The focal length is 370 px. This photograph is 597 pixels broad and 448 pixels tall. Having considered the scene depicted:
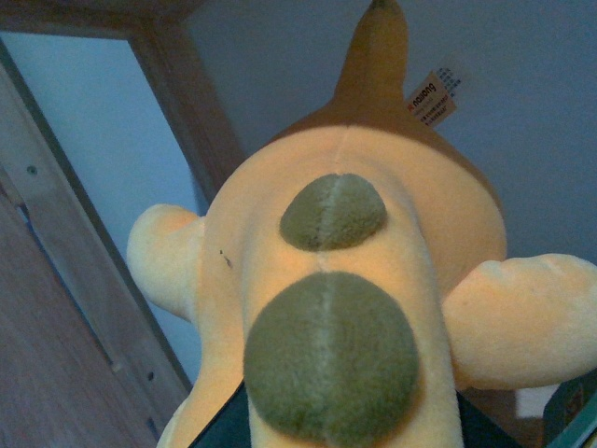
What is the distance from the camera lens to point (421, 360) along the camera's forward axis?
6.3 cm

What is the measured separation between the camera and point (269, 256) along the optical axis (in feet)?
0.243

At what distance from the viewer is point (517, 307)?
0.105 m

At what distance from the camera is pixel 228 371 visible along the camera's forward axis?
0.347 feet

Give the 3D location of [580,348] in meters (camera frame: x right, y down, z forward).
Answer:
(0.078, 0.033, 0.101)

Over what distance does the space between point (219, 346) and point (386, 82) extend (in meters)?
0.134

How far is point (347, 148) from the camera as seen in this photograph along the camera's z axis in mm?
119

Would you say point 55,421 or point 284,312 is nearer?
point 284,312

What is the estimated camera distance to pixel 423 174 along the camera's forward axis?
0.119 m

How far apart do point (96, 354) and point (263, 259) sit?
20.6 cm

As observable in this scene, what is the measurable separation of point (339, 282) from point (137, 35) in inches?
15.21

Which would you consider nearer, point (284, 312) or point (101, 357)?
point (284, 312)

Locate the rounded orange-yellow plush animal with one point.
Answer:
(410,214)

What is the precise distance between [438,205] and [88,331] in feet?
0.719

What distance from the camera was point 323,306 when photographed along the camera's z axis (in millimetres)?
61

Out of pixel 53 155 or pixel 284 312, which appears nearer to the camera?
pixel 284 312

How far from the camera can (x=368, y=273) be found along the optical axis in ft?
0.219

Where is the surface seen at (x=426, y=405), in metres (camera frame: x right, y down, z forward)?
(0.021, 0.029, 0.061)
